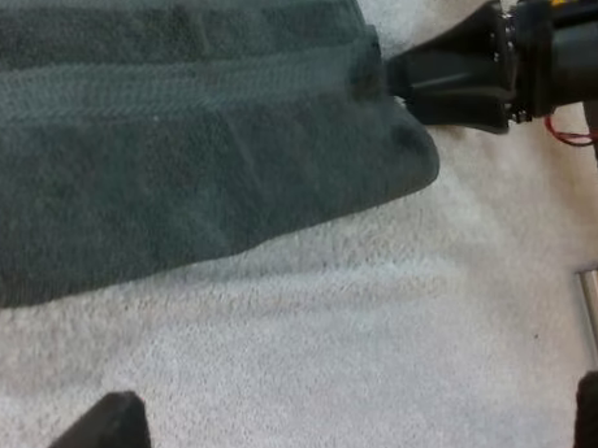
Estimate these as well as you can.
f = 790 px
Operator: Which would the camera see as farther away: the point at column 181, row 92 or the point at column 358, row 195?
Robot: the point at column 358, row 195
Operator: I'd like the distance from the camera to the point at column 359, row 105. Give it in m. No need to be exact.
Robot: approx. 0.44 m
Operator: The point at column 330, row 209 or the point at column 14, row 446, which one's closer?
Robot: the point at column 14, row 446
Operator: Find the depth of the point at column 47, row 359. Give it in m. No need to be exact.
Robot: approx. 0.33 m
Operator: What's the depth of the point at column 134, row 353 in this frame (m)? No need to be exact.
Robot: approx. 0.35 m
